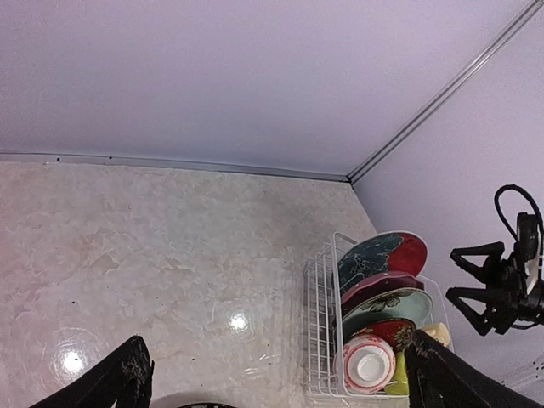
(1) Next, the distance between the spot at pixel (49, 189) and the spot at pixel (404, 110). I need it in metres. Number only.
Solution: 0.890
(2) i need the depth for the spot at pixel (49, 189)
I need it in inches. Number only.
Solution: 15.4
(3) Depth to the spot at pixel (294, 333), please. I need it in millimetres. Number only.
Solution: 512
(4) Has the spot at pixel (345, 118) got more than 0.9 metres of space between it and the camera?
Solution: No.
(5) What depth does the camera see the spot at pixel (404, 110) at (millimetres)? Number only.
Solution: 801
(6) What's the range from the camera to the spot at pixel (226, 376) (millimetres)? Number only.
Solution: 394
